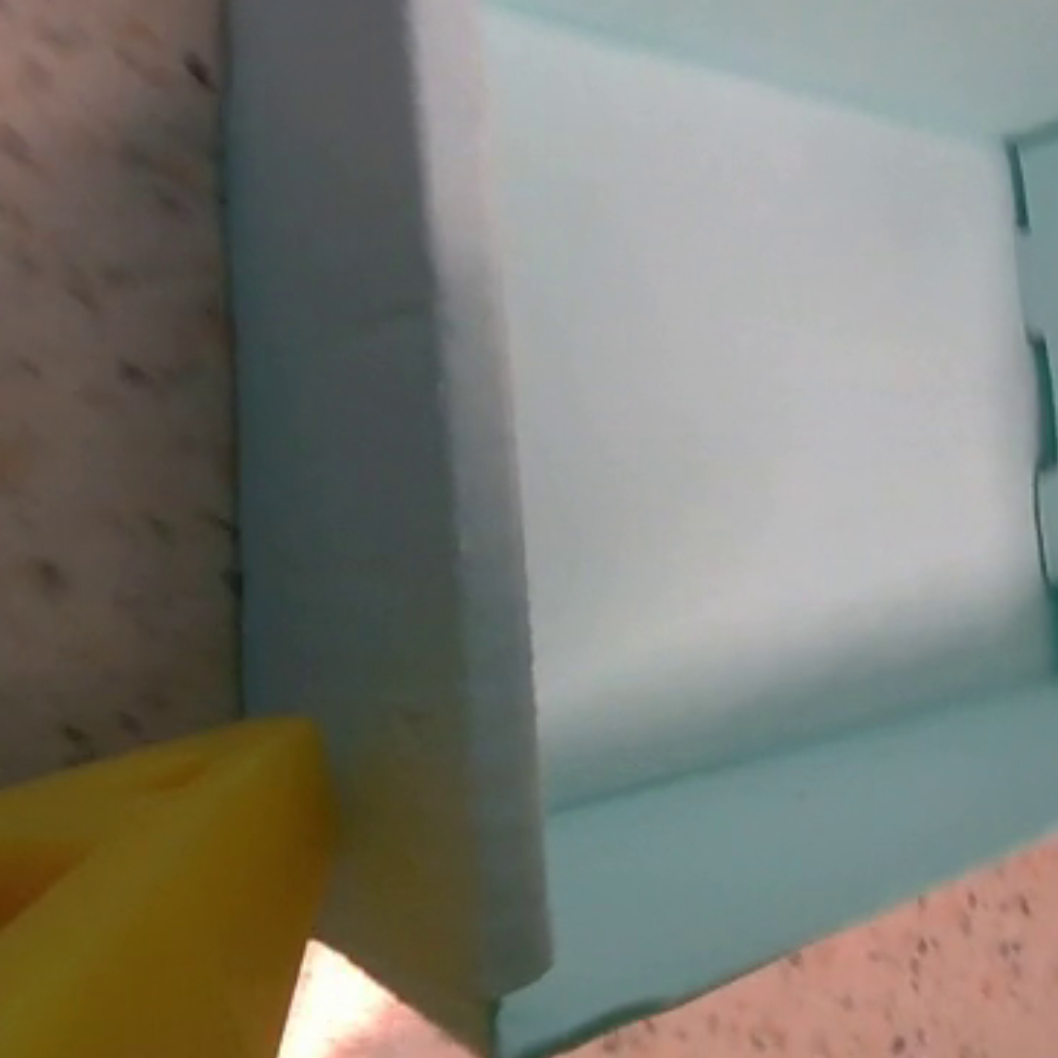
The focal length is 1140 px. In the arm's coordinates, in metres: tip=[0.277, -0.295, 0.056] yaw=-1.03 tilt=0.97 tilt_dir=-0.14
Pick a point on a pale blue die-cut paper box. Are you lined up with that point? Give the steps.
Pale blue die-cut paper box: pixel (695, 272)
Spot straight below the gripper: (435, 740)
Error right in the picture ≈ 0.036 m
Error up in the picture ≈ 0.060 m
Picture right, in the arm's axes = (cos(yaw), sin(yaw)) = (cos(-1.03), sin(-1.03)) = (0.515, -0.857)
Picture up, in the arm's axes = (-sin(yaw), cos(yaw)) = (0.857, 0.515)
Move = error right * picture right + error up * picture up = 0.036 * (0.515, -0.857) + 0.060 * (0.857, 0.515) = (0.070, 0.000) m
Target = tip + move = (0.277, -0.295) + (0.070, 0.000) = (0.347, -0.295) m
Length of the move = sqrt(0.070^2 + 0.000^2) = 0.070 m
Lined up (within 0.02 m)? 0.070 >= 0.02, so no
